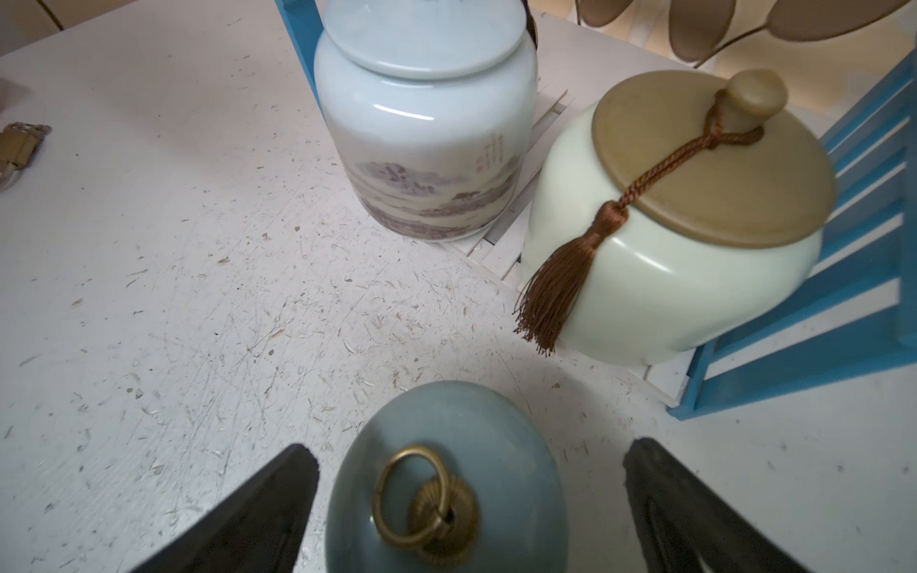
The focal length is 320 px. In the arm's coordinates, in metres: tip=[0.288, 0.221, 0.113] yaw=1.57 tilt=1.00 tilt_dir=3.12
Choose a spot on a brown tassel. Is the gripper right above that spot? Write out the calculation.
Brown tassel: at (552, 289)
Where the gripper would land: (466, 465)
Offset right in the picture ~ 0.040 m
Offset up in the picture ~ 0.070 m
Picture right, in the arm's axes = (cos(yaw), sin(yaw)) = (cos(1.57), sin(1.57)) = (0.001, 1.000)
Picture up, in the arm's axes = (-sin(yaw), cos(yaw)) = (-1.000, 0.001)
Move = offset right * picture right + offset up * picture up = 0.040 * (0.001, 1.000) + 0.070 * (-1.000, 0.001) = (-0.070, 0.040) m
New position = tip + move = (0.288, 0.221) + (-0.070, 0.040) = (0.218, 0.261) m
Length of the move = sqrt((-0.070)**2 + 0.040**2) = 0.081 m
Lined up (within 0.02 m)? 0.081 >= 0.02, so no
